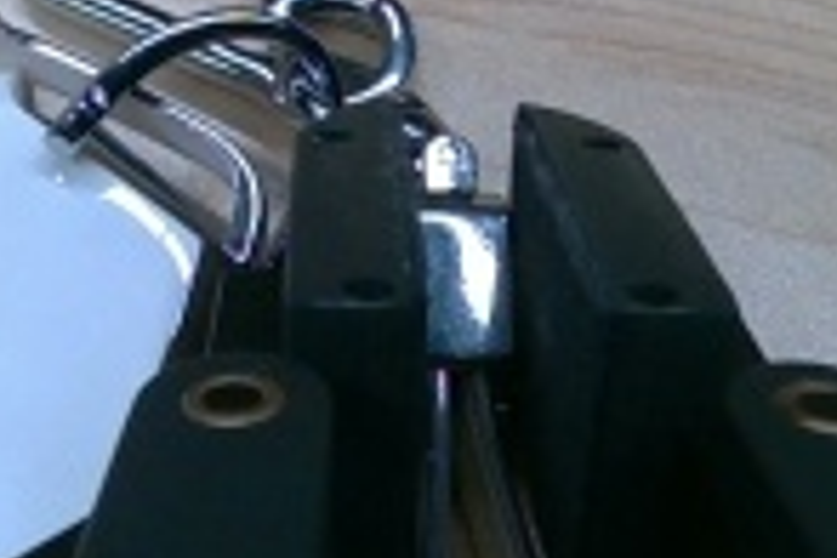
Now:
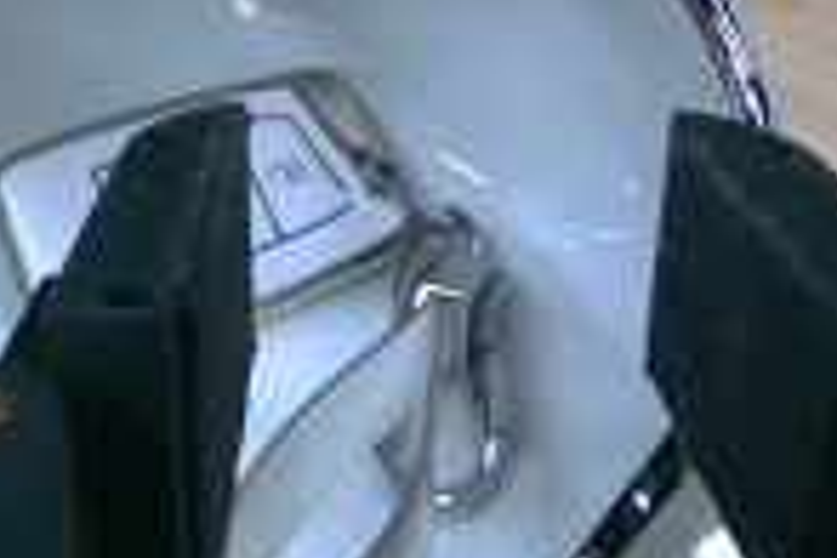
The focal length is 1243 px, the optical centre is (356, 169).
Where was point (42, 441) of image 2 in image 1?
on the gripper
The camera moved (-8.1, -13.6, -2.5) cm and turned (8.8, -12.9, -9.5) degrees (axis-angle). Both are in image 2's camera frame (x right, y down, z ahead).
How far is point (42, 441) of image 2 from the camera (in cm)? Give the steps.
Match in image 1: it moves with the camera, so can't triangulate
Depth ≈ 6.8 cm
